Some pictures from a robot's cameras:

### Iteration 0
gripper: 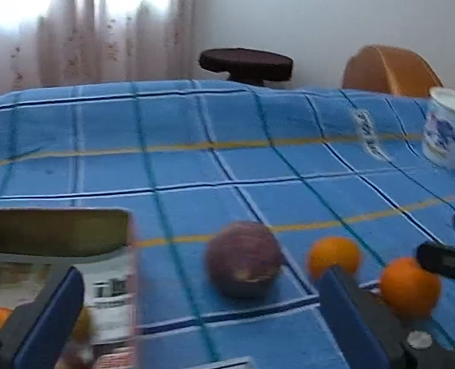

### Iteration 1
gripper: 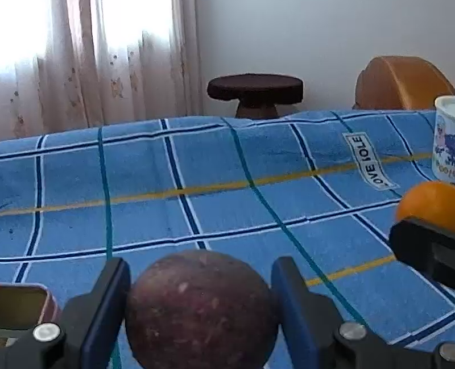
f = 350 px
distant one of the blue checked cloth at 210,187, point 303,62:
Point 303,62.
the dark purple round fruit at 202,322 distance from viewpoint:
0.089 m.
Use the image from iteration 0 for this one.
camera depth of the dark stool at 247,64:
1.991 m.
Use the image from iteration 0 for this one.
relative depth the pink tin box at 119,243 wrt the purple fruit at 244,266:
0.031 m.
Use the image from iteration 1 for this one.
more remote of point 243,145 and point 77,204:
Point 243,145.
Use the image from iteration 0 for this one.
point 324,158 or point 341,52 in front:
Point 324,158.
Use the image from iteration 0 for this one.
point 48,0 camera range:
1.092 m.
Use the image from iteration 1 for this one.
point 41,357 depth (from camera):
0.064 m.
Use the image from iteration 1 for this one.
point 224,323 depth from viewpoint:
0.090 m.
